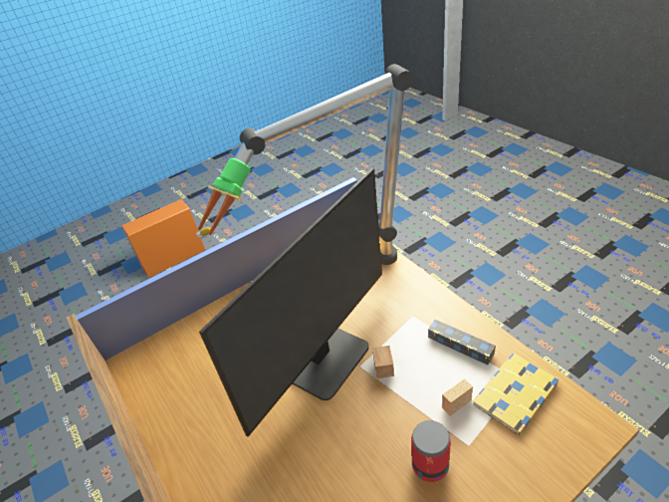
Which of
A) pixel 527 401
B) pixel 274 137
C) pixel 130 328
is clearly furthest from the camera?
pixel 130 328

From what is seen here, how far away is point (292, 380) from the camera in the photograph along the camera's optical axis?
129.9 centimetres

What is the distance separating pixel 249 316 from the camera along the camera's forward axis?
1.064 m

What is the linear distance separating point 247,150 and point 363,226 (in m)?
0.369

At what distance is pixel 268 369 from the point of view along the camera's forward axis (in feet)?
3.897

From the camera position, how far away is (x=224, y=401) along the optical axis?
137.6 cm

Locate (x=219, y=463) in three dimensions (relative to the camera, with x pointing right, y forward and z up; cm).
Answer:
(-27.8, 124.6, -51.5)

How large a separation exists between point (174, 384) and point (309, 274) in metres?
0.550

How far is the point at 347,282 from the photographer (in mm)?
1387

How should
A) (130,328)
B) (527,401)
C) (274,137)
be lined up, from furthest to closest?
1. (130,328)
2. (274,137)
3. (527,401)

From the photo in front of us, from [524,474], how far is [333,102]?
1.016 m

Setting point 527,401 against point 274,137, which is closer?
point 527,401

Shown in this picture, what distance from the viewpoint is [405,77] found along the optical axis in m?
1.316

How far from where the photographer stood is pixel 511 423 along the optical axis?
3.959 feet

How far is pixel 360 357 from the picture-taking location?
55.88 inches

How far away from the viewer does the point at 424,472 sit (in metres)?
1.120

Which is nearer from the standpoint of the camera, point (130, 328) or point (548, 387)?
point (548, 387)

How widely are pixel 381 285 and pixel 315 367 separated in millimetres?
368

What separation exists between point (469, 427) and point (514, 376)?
188 millimetres

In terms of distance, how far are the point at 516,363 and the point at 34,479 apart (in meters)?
2.019

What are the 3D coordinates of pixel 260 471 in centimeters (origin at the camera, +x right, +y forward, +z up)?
(-17.6, 121.7, -52.4)

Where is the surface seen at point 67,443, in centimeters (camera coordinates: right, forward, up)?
(-116.4, 226.6, -84.0)
